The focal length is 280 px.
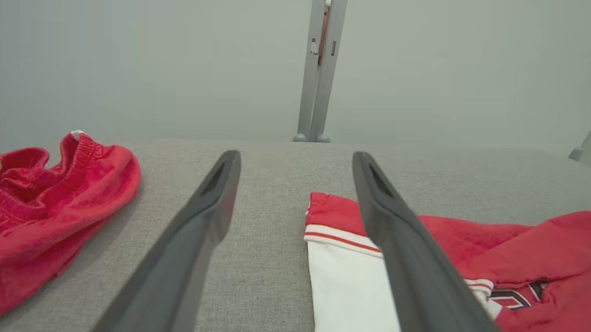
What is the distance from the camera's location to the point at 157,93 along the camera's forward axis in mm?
680

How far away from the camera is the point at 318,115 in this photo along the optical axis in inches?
30.61

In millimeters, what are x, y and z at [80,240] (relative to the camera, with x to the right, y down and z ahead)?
(-193, 68, 244)

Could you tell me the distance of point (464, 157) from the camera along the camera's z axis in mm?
508

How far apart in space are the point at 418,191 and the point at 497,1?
631 millimetres

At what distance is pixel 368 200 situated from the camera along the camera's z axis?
91mm

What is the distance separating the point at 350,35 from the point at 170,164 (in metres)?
0.529

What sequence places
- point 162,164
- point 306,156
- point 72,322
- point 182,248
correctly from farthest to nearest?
point 306,156 > point 162,164 > point 72,322 > point 182,248

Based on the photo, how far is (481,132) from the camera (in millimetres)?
887

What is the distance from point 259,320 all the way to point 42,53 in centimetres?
77.0

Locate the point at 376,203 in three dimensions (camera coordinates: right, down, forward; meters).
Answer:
(0.025, 0.011, 0.086)

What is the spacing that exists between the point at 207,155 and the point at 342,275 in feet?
0.875

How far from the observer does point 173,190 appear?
33.4 centimetres

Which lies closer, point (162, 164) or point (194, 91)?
point (162, 164)

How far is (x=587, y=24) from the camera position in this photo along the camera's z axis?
2.404 ft

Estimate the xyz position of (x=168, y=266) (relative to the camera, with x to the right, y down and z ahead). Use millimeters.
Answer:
(-28, 22, 62)

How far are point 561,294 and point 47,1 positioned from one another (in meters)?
0.946

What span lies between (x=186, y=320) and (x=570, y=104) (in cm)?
123.9

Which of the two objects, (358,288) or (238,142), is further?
(238,142)

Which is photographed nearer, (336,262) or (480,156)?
(336,262)

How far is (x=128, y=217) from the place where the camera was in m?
0.292

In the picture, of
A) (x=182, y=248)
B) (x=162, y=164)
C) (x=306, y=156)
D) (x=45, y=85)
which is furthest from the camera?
(x=45, y=85)

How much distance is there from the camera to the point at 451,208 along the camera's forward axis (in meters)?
0.361
